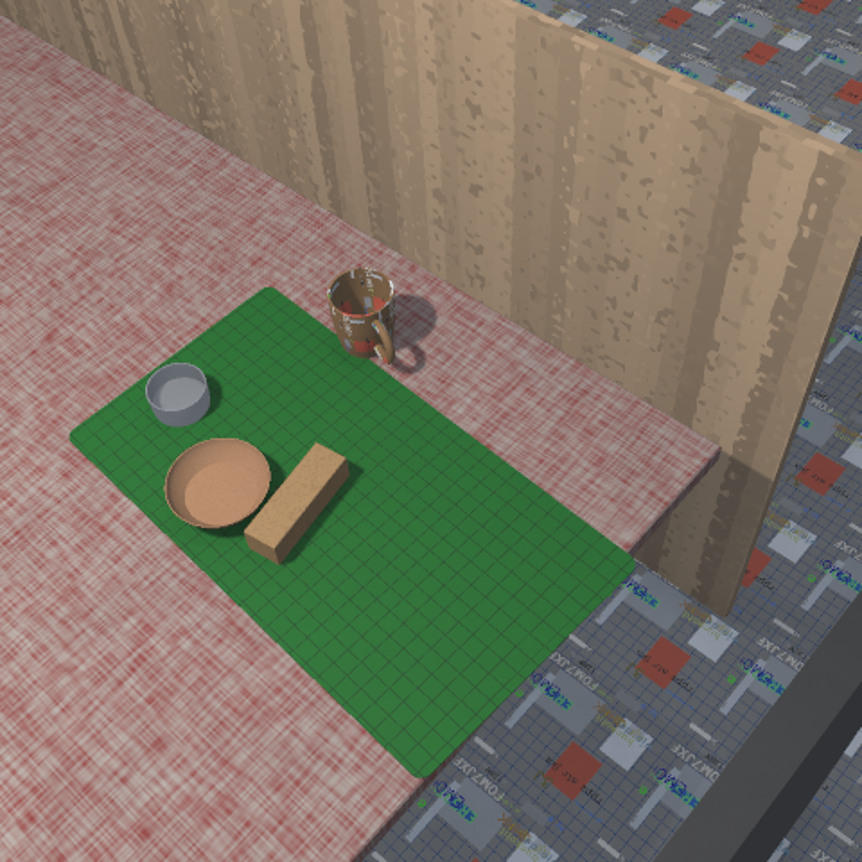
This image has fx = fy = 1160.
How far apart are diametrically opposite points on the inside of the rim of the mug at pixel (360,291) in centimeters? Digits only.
7
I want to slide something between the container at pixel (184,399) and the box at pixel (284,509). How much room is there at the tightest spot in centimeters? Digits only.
14
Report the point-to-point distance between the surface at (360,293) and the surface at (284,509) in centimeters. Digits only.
29
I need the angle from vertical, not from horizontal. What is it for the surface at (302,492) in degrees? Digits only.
89
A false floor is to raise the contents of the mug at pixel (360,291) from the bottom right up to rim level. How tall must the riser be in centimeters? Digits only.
7
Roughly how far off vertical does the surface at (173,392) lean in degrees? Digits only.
89
